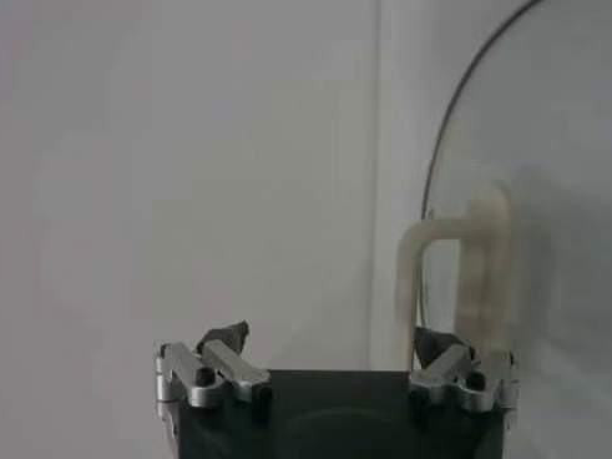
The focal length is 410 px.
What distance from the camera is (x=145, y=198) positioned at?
48.6 centimetres

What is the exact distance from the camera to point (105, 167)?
1.548 feet

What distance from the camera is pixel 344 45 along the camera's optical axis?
1.485 ft

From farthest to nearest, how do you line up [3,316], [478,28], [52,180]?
[3,316] → [52,180] → [478,28]

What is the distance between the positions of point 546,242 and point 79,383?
1.920ft

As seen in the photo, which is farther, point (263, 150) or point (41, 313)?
point (41, 313)

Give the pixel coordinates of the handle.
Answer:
(480, 263)

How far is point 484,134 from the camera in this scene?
9.30 inches

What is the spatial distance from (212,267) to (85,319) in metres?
0.18

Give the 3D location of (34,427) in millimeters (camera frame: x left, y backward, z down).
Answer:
(372, -561, 270)

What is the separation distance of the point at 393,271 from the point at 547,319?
248 mm

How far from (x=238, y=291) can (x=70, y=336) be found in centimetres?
22.4

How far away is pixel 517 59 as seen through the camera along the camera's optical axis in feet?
0.66

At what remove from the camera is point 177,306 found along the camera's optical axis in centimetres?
52.8

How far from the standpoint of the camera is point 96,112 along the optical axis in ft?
1.49

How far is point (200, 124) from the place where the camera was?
1.530 feet

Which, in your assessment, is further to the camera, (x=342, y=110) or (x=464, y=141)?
(x=342, y=110)

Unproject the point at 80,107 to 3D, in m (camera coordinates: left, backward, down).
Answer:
(0.247, -0.451, -0.133)
